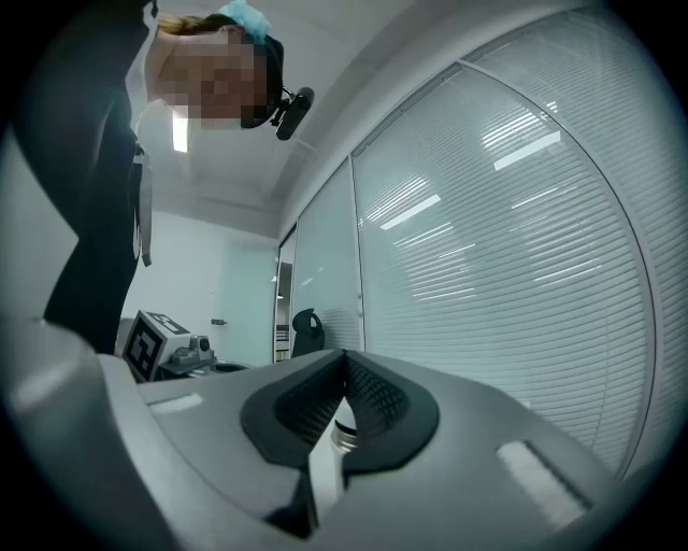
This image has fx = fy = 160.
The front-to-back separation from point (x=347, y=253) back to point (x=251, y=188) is 154 centimeters.
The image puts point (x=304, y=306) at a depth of 142 centimeters.
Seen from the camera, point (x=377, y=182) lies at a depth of 90 centimeters.
